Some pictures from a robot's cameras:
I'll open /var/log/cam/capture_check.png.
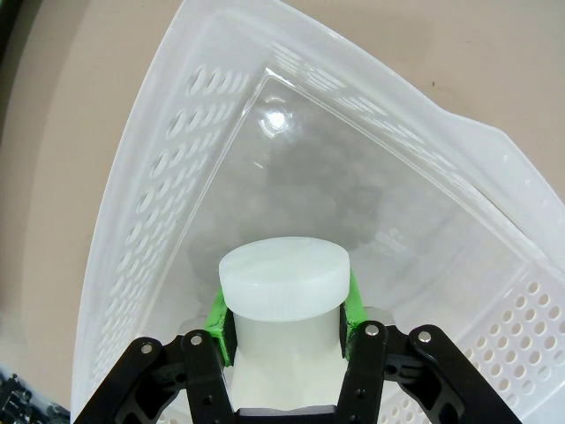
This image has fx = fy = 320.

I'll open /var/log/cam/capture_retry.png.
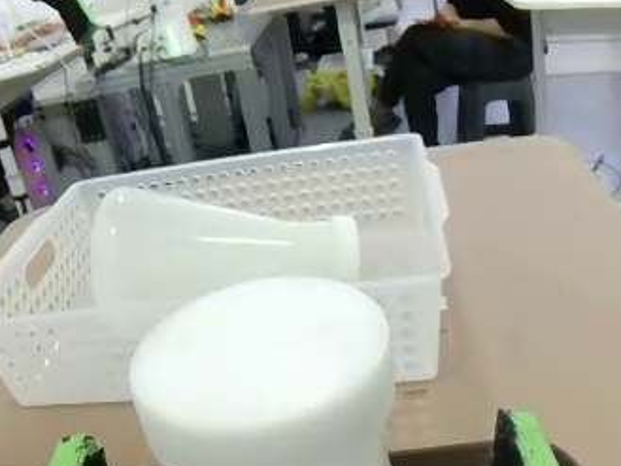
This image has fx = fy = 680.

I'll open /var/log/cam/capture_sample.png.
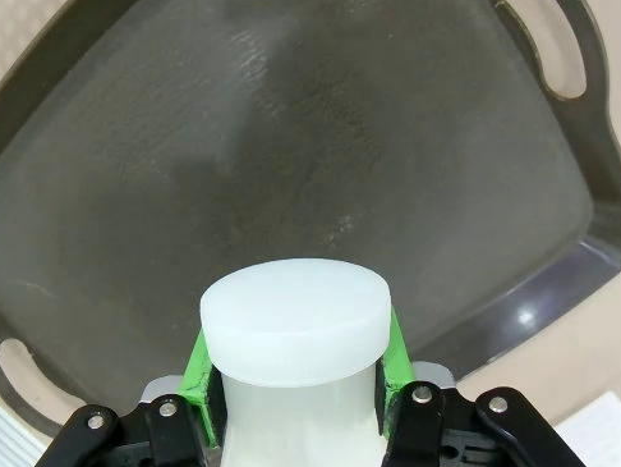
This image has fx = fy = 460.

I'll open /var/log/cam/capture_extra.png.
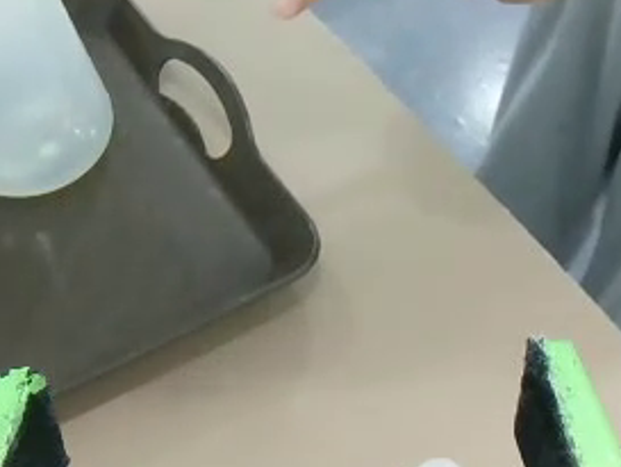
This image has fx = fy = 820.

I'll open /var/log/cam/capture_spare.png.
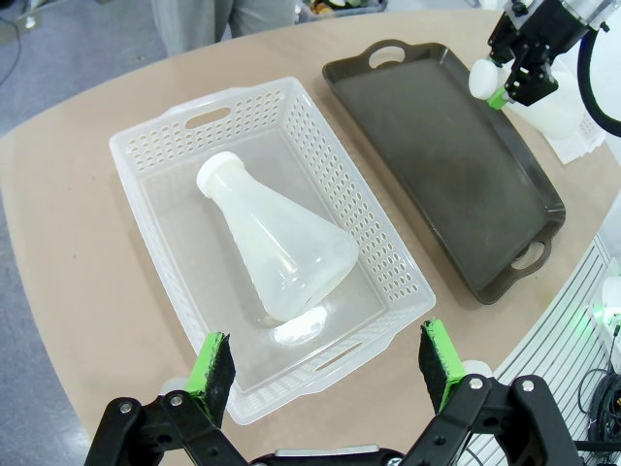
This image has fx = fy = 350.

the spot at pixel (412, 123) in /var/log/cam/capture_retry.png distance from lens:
102.9 inches
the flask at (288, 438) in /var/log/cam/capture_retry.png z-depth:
4.2 inches
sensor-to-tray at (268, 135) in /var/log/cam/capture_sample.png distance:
8.9 inches
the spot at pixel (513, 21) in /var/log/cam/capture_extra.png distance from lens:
79.1 inches
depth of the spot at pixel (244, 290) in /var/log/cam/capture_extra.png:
17.1 inches
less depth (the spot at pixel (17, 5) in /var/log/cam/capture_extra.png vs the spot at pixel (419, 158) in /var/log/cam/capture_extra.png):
The spot at pixel (17, 5) in /var/log/cam/capture_extra.png
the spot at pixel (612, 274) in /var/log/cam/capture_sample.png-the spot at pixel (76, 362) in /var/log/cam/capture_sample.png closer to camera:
The spot at pixel (612, 274) in /var/log/cam/capture_sample.png
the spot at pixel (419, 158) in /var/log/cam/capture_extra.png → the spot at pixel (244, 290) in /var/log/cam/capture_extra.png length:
5.8 inches
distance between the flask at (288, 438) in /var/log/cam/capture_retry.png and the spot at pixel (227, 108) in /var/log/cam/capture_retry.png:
106.5 inches
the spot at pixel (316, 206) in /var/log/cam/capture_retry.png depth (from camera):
21.3 inches
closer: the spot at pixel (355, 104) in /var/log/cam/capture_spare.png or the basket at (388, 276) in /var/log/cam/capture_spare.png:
The basket at (388, 276) in /var/log/cam/capture_spare.png
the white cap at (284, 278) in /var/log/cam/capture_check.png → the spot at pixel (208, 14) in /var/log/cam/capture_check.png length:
3.4 inches
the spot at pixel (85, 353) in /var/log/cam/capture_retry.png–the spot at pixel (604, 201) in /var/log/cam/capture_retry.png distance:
16.4 inches
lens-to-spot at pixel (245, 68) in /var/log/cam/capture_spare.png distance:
17.8 inches
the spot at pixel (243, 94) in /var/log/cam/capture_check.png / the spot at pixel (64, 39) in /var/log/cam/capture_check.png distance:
4.1 inches
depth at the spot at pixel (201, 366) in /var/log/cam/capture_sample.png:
4.7 inches
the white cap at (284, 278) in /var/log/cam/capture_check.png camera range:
4.4 inches
